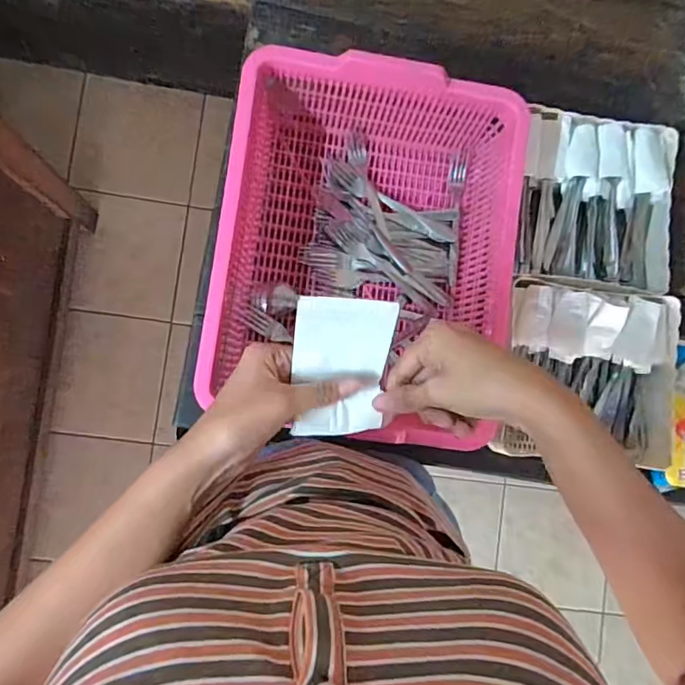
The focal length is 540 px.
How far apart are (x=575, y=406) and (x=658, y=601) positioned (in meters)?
0.134

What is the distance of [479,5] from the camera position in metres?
0.747

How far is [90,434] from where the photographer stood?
1.249m

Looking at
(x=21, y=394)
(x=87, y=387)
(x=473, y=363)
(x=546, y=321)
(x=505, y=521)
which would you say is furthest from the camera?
(x=505, y=521)

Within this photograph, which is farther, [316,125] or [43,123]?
[43,123]

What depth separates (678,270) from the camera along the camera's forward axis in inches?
29.95

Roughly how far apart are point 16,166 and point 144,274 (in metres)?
0.461

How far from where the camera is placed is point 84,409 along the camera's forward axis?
123.7 cm

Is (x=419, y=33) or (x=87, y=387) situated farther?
(x=87, y=387)

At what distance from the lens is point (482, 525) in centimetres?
135.9

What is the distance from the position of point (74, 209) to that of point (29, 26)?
2.054ft

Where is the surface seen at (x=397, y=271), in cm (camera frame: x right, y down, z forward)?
(6.5, -8.5, 65.5)

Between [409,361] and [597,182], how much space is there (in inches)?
16.94

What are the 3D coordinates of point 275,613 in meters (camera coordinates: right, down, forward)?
(-0.029, 0.115, 0.227)

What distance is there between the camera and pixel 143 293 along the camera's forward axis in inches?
54.49

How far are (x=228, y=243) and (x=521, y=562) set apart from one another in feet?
3.951

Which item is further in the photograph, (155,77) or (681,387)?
(155,77)

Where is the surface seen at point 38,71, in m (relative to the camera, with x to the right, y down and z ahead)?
(-0.738, -0.656, 1.289)

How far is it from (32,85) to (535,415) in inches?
57.24

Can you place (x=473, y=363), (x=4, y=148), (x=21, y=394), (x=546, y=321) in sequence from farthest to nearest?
(x=21, y=394), (x=4, y=148), (x=546, y=321), (x=473, y=363)

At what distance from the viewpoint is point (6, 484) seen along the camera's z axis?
0.987 m

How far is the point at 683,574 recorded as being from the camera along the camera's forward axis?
341 millimetres

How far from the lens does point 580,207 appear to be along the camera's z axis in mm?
693
